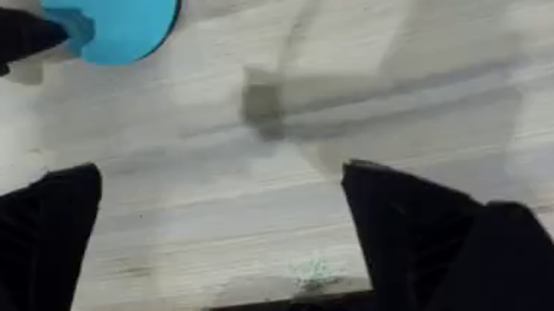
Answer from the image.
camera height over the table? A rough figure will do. 0.42 metres.
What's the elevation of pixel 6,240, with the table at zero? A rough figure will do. 0.32 metres.
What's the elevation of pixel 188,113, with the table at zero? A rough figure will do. 0.00 metres.
